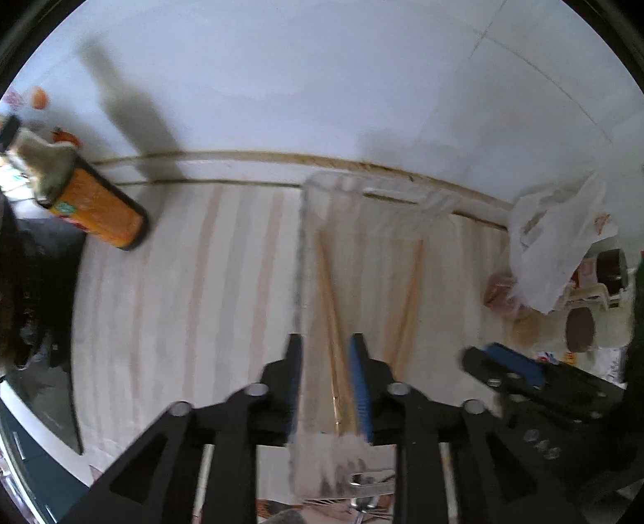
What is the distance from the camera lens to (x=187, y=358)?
24.2cm

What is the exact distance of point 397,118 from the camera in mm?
186

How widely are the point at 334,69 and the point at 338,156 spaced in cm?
10.9

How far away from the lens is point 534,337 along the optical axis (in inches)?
9.87

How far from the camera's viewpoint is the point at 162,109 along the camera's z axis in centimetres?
17.7

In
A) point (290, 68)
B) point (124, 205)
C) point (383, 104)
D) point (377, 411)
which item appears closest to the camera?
point (377, 411)

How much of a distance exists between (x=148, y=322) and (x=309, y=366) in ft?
0.649

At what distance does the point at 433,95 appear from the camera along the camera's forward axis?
151mm

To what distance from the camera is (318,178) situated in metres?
0.280

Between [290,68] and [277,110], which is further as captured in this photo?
[277,110]

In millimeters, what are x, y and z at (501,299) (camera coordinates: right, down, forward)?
(237, 47, 274)

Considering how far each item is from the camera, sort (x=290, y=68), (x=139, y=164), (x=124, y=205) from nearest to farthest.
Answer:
(x=290, y=68) < (x=124, y=205) < (x=139, y=164)

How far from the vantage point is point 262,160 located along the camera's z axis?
10.19 inches

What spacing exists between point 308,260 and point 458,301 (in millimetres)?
189

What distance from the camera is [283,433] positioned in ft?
0.212

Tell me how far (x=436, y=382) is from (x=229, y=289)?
0.262m

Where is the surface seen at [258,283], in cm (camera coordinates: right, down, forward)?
(-6.8, 2.3, 26.8)

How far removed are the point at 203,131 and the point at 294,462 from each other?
1.226 ft

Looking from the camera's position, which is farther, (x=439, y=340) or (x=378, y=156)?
(x=439, y=340)

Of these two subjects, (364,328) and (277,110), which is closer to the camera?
(277,110)

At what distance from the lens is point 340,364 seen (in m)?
0.255

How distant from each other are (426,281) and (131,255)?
37.1 cm

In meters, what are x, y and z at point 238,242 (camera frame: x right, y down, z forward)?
(-0.094, -0.022, 0.276)
